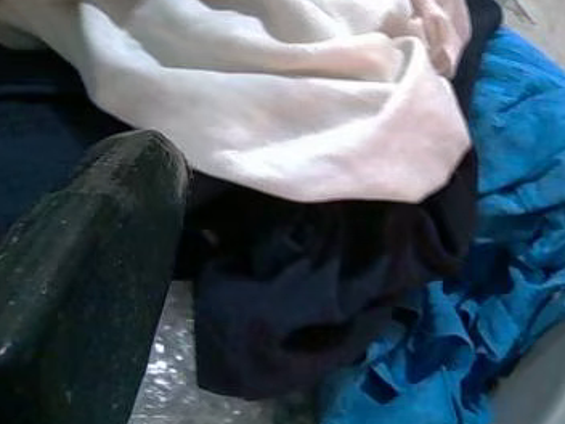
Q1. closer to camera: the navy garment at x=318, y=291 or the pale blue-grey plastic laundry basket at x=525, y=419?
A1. The navy garment, I think.

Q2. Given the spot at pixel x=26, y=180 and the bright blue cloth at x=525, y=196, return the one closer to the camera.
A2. Pretty sure it's the spot at pixel x=26, y=180.

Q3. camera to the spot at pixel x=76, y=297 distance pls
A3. I'd say 6.8 cm.

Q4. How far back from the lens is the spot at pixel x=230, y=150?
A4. About 18.6 cm from the camera.

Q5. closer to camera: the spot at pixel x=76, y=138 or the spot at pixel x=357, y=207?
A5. The nearer one is the spot at pixel x=76, y=138.

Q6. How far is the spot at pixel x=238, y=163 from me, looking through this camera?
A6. The depth is 18.3 cm.

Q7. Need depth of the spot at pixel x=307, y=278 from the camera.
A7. 20.1 cm or so.

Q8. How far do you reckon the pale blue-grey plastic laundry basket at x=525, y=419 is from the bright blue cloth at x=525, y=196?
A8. Straight line: 9.3 cm.

